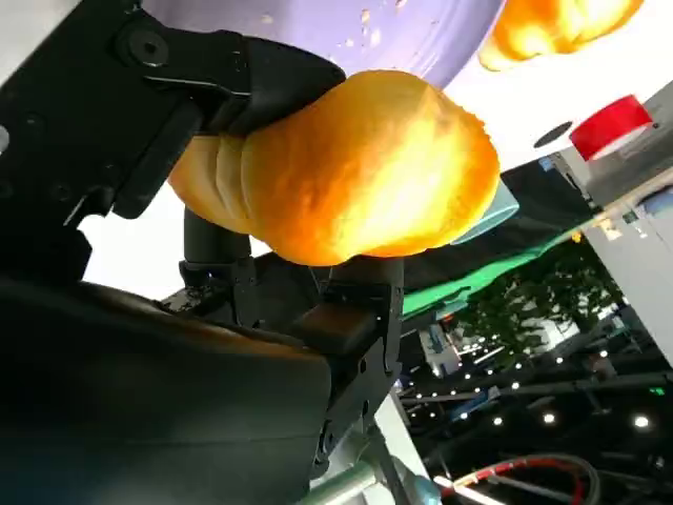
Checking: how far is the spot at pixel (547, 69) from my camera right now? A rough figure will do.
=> ~38cm
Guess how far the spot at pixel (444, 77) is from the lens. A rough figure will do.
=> ~26cm
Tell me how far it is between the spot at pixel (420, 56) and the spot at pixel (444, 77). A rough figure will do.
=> ~2cm
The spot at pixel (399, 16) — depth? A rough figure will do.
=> ~22cm
